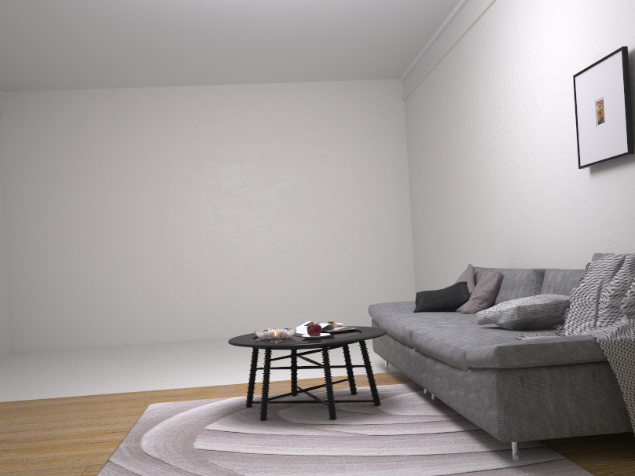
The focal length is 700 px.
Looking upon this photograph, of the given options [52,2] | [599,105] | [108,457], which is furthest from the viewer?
[52,2]

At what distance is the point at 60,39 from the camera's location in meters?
6.91

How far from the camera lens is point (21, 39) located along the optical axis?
6843 mm

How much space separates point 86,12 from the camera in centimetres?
625

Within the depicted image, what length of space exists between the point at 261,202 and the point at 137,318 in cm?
213

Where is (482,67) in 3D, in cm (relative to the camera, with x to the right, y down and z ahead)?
(144, -148, 611)

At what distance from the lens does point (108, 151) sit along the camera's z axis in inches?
345

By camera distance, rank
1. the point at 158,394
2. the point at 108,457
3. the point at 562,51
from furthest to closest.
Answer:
1. the point at 158,394
2. the point at 562,51
3. the point at 108,457

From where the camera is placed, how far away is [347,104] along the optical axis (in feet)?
29.8

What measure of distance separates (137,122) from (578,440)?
708cm

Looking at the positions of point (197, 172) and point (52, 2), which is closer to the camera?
point (52, 2)

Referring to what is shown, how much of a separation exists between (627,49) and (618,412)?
199 centimetres

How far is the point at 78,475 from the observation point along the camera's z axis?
3019 millimetres

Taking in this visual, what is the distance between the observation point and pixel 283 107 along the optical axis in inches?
354

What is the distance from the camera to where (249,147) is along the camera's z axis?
8931 mm

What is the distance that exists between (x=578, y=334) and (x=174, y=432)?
2103mm

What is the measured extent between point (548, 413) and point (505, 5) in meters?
3.76

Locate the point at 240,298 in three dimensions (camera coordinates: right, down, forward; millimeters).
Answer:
(-984, 776, 8842)

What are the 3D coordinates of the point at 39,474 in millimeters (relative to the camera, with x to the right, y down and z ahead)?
(-1237, 1052, 3080)

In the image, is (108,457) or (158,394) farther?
(158,394)

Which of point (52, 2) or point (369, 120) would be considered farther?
point (369, 120)

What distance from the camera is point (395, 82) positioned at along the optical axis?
9.15 metres

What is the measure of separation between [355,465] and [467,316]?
199 centimetres
